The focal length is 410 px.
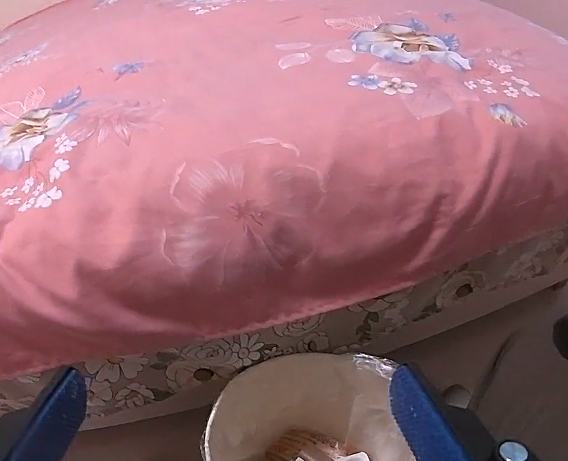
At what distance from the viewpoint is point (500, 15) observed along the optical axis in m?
0.76

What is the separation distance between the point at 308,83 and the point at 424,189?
0.20 m

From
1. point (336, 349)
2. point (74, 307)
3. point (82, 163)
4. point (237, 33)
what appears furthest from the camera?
point (237, 33)

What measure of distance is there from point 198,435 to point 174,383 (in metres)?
0.29

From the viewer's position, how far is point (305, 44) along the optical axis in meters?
0.60

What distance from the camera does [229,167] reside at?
369mm

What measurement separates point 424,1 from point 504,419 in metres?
0.92

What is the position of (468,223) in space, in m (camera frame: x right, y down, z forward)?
(0.198, -0.010, 0.408)

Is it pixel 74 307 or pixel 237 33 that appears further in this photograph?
pixel 237 33

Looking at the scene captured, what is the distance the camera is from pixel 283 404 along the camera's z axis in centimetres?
56.2

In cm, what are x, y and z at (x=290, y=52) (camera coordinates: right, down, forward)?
(1.5, -27.0, 58.0)

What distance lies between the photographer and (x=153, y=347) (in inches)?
15.04

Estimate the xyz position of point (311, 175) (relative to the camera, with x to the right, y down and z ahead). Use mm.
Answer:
(25, -50, 372)

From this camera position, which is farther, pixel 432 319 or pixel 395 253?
pixel 432 319

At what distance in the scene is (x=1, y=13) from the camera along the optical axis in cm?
165.3

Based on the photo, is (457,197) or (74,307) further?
(457,197)

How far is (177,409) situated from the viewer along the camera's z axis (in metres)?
0.51

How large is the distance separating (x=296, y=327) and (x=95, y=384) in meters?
0.25

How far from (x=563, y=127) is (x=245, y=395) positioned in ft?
1.78

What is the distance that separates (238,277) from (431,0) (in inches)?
34.94

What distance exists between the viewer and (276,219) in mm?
368

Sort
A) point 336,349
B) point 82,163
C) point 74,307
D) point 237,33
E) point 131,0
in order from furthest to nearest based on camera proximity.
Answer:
1. point 131,0
2. point 237,33
3. point 336,349
4. point 82,163
5. point 74,307

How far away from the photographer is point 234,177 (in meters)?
0.36
